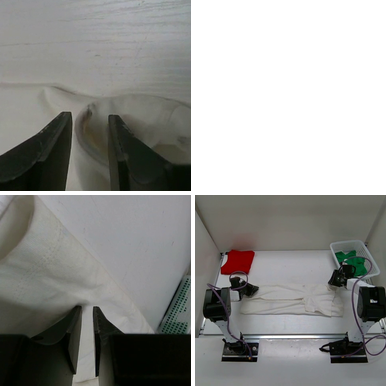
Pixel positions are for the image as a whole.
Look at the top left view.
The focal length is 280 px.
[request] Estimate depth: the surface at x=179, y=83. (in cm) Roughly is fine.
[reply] It's 16 cm away.
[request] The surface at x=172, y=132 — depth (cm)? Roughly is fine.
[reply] 16 cm.
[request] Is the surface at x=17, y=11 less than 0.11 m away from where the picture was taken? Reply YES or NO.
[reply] NO
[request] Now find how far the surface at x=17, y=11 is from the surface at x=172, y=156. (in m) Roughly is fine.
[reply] 0.14 m or so.
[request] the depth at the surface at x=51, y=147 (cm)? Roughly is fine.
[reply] Depth: 10 cm.
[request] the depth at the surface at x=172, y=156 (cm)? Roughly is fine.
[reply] It's 16 cm away.
